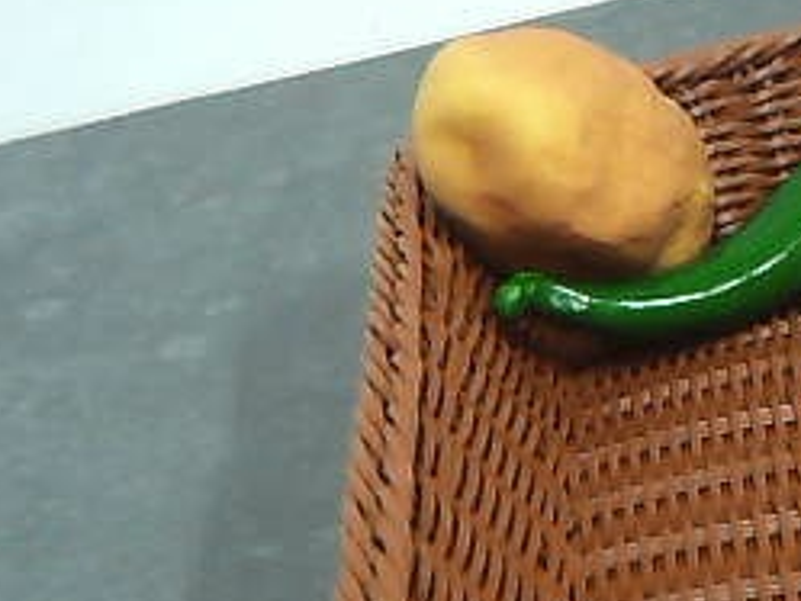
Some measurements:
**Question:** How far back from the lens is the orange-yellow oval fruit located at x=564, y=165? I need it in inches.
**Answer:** Its depth is about 14.1 in.

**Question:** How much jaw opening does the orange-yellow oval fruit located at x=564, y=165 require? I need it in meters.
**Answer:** Probably around 0.076 m.

